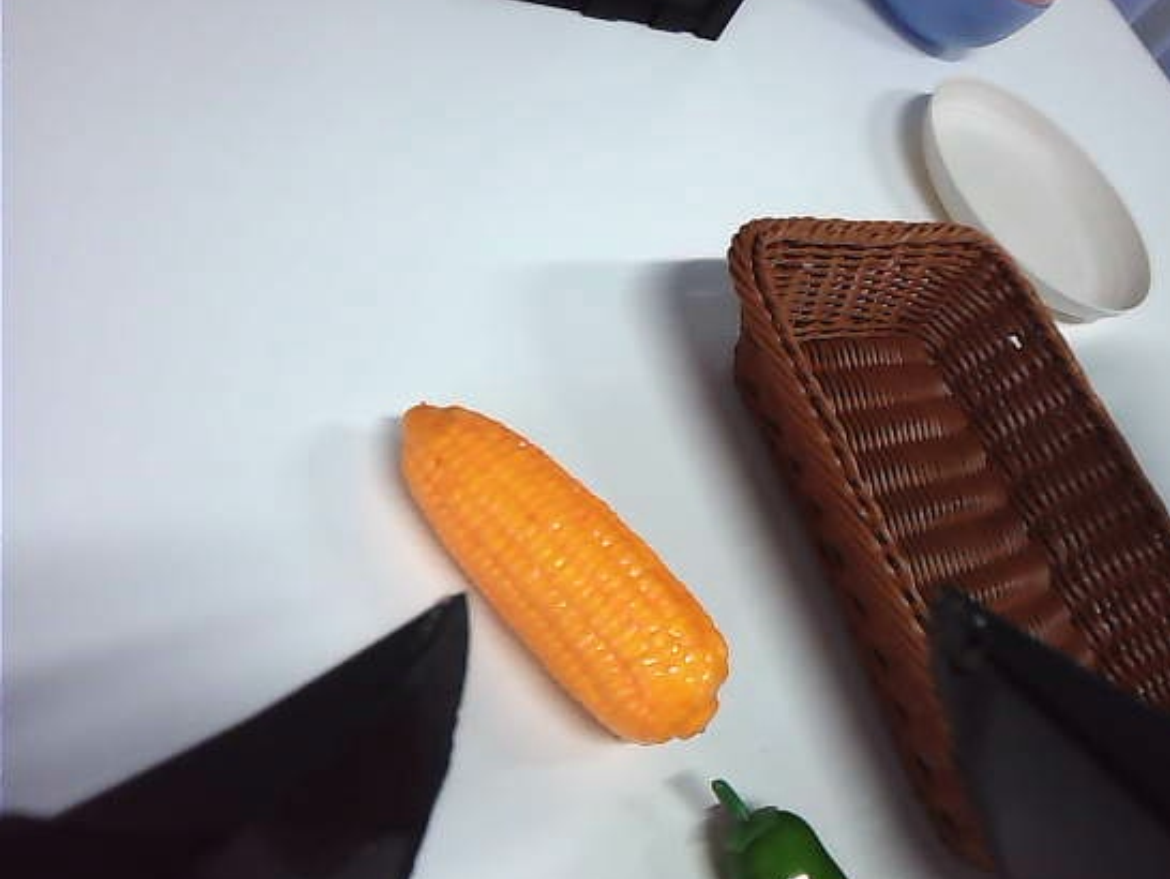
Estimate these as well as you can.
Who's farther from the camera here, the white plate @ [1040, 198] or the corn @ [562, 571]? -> The white plate is deeper.
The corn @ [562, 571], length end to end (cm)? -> 14.0 cm.
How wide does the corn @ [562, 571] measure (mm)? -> About 50 mm across.
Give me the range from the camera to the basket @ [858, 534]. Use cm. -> 34.5 cm or so.
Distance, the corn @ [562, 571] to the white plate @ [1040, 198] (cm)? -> approx 54.2 cm
